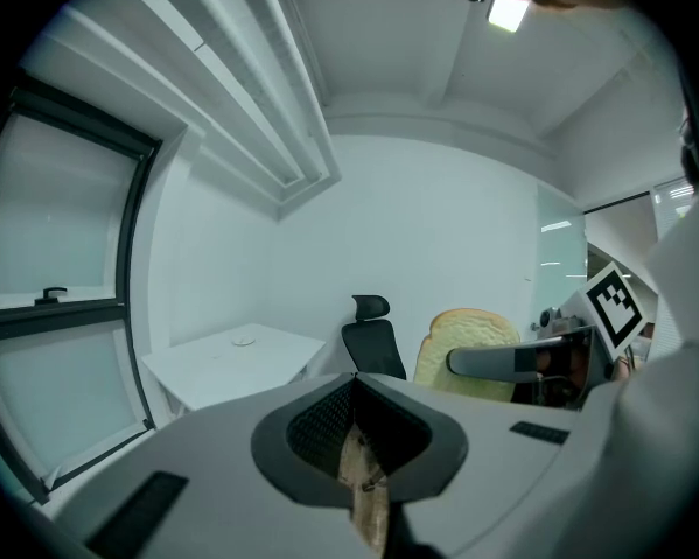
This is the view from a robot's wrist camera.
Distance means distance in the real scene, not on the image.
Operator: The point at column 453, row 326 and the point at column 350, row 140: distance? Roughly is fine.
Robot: Roughly 1.8 m.
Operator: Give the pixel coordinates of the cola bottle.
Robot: I don't see the cola bottle anywhere in the frame.
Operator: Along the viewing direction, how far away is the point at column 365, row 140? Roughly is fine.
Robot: Roughly 1.3 m.
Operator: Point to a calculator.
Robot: I don't see any calculator in this image.
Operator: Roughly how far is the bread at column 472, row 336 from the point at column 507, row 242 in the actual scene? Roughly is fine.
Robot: Roughly 1.6 m.
